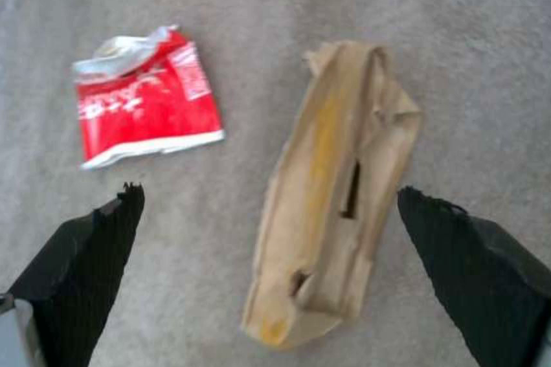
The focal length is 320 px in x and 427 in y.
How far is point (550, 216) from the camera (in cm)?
21.6
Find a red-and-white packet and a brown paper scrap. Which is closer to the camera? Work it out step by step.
Red-and-white packet: at (143, 108), depth: about 32.0 cm
Brown paper scrap: at (326, 190), depth: about 21.2 cm
Compare the depths: 21.2 < 32.0
Closer: brown paper scrap
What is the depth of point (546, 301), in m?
0.069
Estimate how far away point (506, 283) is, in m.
0.078
